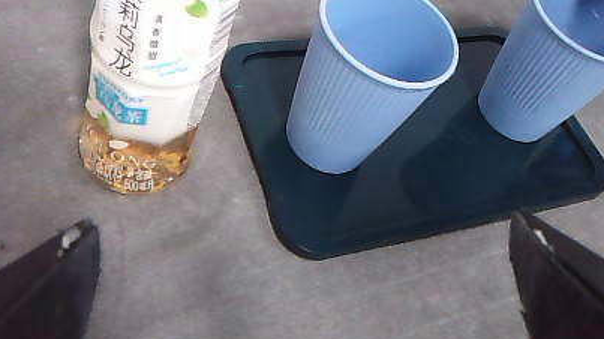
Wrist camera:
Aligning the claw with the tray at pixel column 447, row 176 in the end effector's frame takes 94 mm to the right and 154 mm down.
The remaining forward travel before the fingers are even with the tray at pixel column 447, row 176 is 300 mm.
